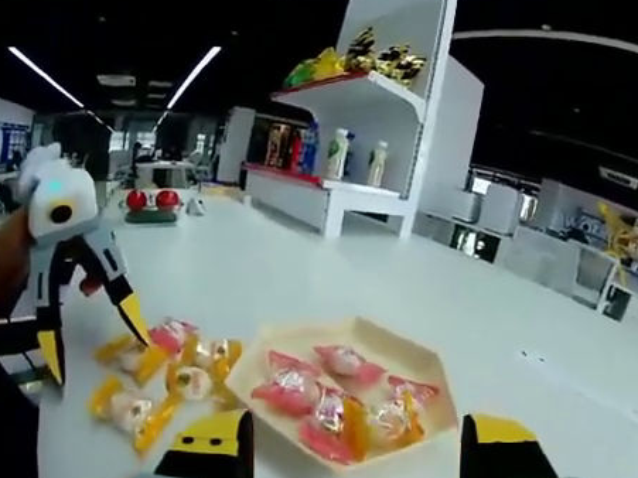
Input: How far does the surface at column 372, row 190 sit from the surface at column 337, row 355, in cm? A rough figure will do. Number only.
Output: 73
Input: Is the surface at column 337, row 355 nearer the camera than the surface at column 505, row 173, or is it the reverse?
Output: surface at column 337, row 355
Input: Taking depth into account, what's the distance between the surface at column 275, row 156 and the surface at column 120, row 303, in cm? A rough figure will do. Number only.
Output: 120
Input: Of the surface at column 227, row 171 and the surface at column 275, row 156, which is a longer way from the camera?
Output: surface at column 227, row 171
